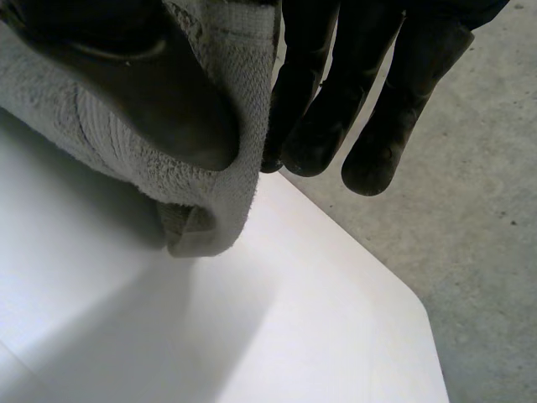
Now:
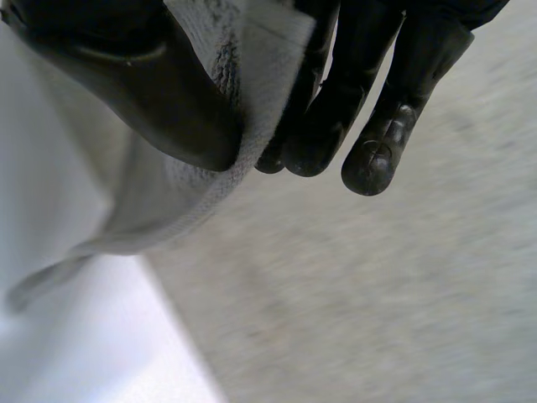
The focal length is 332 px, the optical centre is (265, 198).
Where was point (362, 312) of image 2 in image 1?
[462, 127]
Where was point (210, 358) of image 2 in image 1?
[333, 210]
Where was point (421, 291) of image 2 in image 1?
[521, 87]
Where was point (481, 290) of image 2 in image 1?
out of view
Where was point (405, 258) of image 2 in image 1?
[497, 60]
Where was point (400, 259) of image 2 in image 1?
[492, 64]
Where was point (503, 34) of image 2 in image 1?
out of view
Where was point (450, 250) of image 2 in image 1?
out of view
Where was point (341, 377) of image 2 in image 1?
[455, 190]
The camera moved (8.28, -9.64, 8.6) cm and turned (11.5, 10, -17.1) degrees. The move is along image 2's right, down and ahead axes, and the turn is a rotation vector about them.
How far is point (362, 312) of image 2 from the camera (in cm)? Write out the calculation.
Same point in image 1: (462, 127)
Lens distortion: small
Without the rotation = (462, 127) rotated by (-11.5, -10, 17.1) degrees = (391, 244)
Shift in y = 244 - 312 = -68 px
Pixels from centre = 244 - 198 = 46 px
Depth = (focal length × move down - pixels from centre × move ahead) / shift = (332 × (-9.64) - 46 × 8.6) / (-68) = (-3200.48 - 395.6) / (-68) = -3596.08 / (-68) = 52.9 cm
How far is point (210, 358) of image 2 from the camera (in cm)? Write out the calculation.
Same point in image 1: (333, 210)
Lens distortion: small
Without the rotation = (333, 210) rotated by (-11.5, -10, 17.1) degrees = (259, 288)
Shift in y = 288 - 358 = -70 px
Pixels from centre = 288 - 198 = 90 px
Depth = (focal length × move down - pixels from centre × move ahead) / shift = (332 × (-9.64) - 90 × 8.6) / (-70) = (-3200.48 - 774) / (-70) = -3974.48 / (-70) = 56.8 cm
